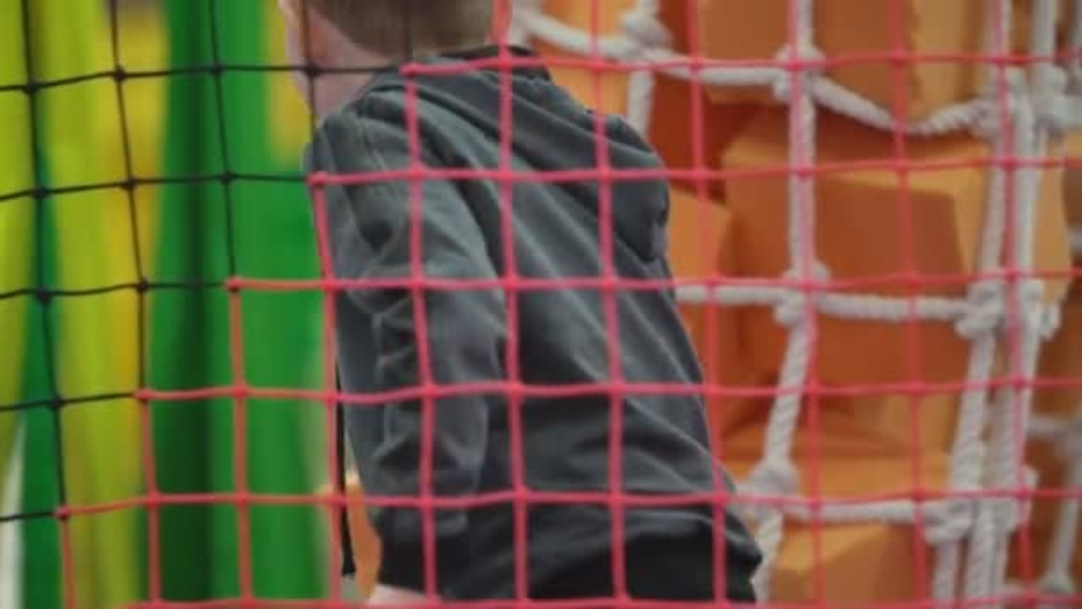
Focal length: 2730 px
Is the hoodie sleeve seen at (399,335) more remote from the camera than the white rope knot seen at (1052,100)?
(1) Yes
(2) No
2
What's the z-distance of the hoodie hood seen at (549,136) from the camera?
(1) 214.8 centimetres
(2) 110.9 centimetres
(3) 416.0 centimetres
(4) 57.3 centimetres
1
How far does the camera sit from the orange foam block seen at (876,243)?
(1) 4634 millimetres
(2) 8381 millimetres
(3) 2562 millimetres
3
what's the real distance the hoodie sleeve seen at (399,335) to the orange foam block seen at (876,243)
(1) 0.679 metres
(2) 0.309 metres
1
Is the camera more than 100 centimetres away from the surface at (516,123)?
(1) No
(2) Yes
2
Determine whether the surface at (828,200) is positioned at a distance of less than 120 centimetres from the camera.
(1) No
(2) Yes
1
